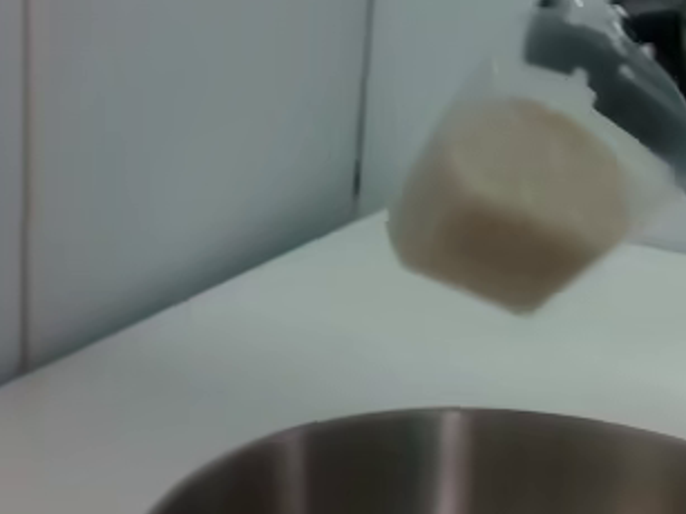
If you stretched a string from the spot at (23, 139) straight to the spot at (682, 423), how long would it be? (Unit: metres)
0.336 meters

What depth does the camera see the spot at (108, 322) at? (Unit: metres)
0.723 meters

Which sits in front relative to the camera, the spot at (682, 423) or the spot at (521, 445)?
the spot at (521, 445)

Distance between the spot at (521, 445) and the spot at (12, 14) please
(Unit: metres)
0.314 meters

